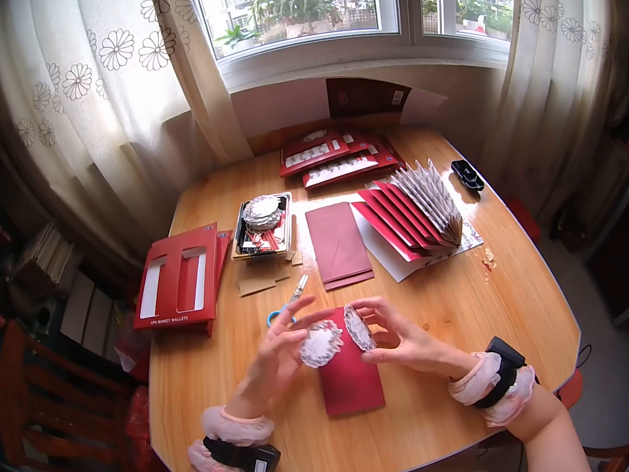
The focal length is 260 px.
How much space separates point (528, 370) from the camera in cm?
23.9

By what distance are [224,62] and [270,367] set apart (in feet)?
2.63

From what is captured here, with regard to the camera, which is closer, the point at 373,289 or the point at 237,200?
the point at 373,289

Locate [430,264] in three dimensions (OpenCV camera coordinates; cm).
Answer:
(21.9, 5.3, 45.4)

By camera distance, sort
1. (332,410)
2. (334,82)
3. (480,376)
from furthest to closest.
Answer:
(334,82), (332,410), (480,376)

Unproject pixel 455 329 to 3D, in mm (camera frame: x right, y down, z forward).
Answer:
(233, 156, 367)

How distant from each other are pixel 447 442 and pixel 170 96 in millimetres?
972

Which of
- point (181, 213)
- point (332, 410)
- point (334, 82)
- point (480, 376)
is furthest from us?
point (181, 213)

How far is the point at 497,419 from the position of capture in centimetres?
21.8

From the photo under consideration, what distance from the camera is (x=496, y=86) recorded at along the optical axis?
2.069 ft

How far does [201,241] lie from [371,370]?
0.41 meters

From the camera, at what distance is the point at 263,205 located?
0.56 m

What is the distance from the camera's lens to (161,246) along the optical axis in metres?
0.53

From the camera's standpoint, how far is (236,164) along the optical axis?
0.79 m

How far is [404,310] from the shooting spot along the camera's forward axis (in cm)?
40.7

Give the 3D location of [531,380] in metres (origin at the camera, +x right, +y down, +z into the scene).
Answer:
(0.298, 0.200, 0.220)

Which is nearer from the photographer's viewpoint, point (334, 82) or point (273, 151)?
point (334, 82)

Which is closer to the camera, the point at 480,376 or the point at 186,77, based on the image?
the point at 480,376

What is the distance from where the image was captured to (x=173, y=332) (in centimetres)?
43.6

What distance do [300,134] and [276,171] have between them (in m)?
0.15

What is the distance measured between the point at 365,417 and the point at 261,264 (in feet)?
1.14

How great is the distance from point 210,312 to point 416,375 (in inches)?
13.97

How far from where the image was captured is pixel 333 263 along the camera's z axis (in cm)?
48.5
